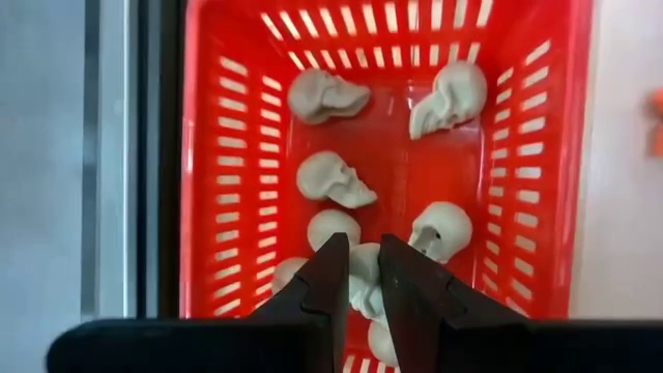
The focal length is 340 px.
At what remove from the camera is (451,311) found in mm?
61

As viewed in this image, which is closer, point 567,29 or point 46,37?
point 567,29

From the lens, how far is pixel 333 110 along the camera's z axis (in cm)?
13.9

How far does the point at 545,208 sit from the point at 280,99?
0.357ft

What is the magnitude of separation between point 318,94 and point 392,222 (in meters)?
0.061

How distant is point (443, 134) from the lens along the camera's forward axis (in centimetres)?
13.8

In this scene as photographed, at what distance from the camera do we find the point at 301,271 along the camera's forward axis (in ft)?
0.253

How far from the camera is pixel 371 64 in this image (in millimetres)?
135

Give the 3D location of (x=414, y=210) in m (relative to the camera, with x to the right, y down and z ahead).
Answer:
(0.034, 0.009, 0.142)

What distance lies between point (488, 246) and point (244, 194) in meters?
0.097

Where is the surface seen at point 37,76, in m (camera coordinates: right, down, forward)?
(-0.639, -0.245, 0.716)

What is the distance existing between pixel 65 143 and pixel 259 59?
0.811 meters

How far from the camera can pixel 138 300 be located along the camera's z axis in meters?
0.172

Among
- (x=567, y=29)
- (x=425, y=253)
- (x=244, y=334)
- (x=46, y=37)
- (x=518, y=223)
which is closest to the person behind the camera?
(x=244, y=334)

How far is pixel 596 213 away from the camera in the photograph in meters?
0.129

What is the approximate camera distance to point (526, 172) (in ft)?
0.333

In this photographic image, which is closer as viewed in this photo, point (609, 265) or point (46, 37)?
point (609, 265)

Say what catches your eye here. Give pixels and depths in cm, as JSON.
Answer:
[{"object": "beige skull", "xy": [364, 279], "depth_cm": 10.7}]
